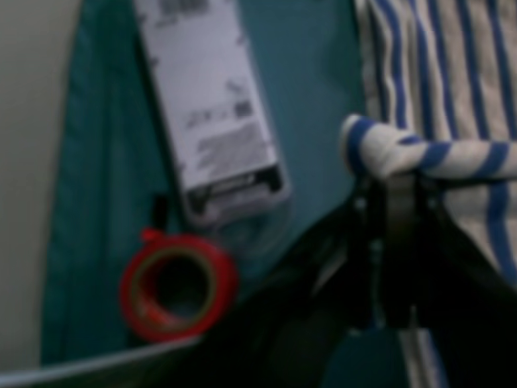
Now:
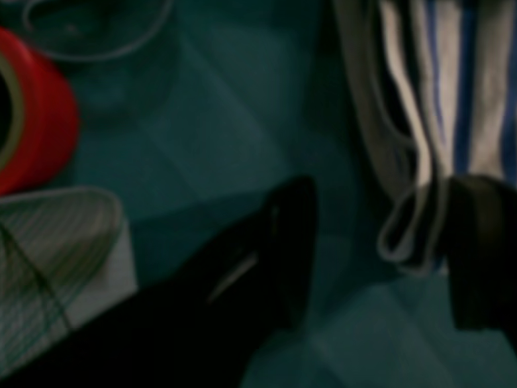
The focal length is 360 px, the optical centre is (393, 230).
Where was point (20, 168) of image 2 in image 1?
[210, 317]
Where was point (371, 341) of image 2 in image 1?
out of view
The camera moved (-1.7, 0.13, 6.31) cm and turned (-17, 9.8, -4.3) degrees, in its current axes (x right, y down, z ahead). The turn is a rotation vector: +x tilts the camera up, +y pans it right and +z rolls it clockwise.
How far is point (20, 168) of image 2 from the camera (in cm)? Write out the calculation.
Match in image 1: (210, 317)
Lens distortion: too large to triangulate
Depth: about 9.3 cm
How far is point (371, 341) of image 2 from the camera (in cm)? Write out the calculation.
Match in image 1: out of view, so can't triangulate
Depth: about 13.9 cm
